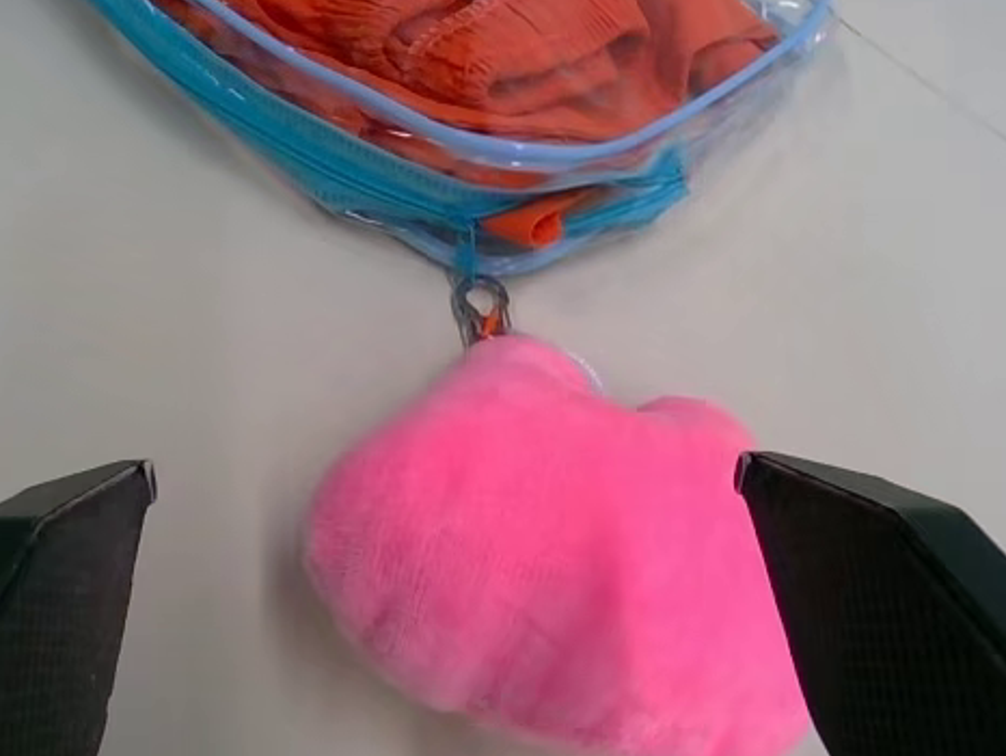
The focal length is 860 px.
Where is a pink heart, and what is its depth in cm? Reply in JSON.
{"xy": [566, 577], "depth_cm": 13.2}
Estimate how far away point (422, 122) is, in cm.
20.0
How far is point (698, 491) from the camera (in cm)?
14.5
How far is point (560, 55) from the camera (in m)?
0.234
